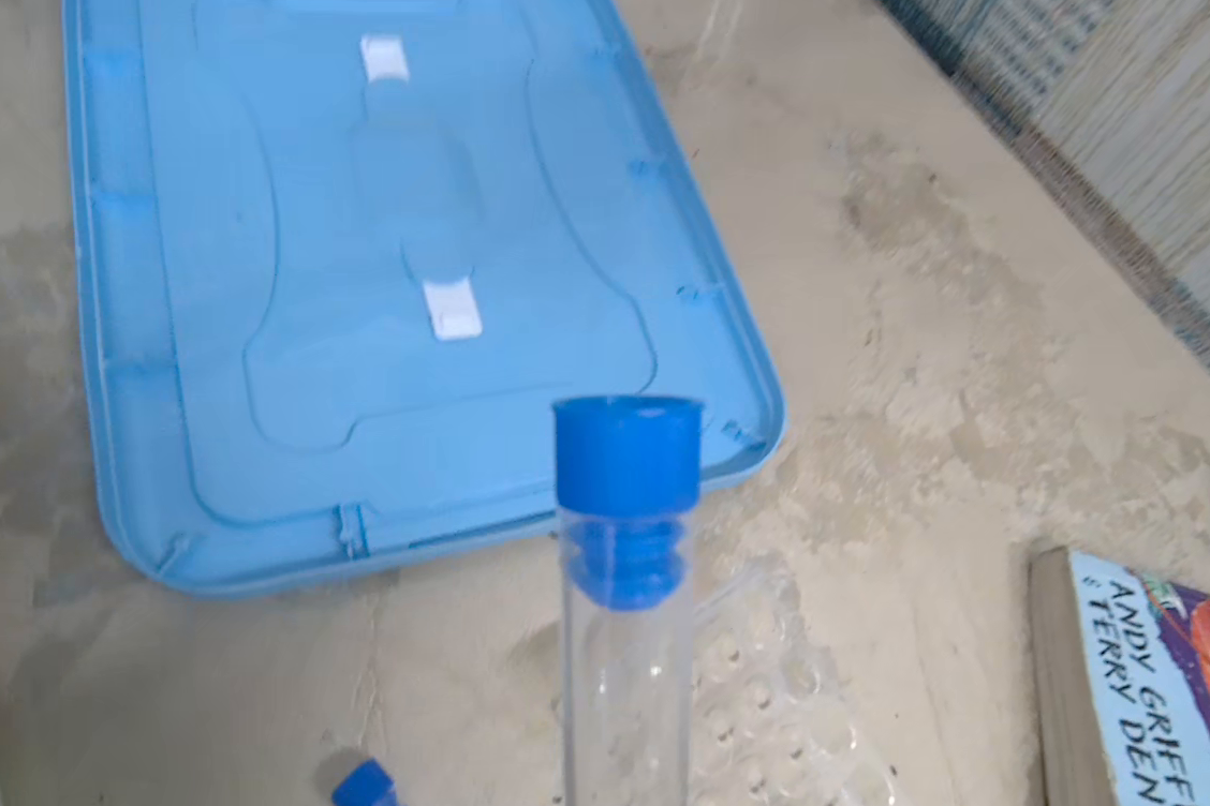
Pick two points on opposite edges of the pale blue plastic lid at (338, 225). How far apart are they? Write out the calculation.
True size ~ 25.3 cm
Endpoints: (77, 255), (696, 185)
Size in the image = sqrt((696 - 77)**2 + (255 - 185)**2) = 623 px
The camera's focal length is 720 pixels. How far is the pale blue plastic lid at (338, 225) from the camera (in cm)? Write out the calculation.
Depth = focal length * true size / size in the image = 720 * 25.3 / 623 = 29.2 cm
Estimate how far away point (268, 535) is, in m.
0.240
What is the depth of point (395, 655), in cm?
23.9
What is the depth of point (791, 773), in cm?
25.2
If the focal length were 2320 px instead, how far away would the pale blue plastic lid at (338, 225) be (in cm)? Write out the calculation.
Depth = focal length * true size / size in the image = 2320 * 25.3 / 623 = 94.2 cm
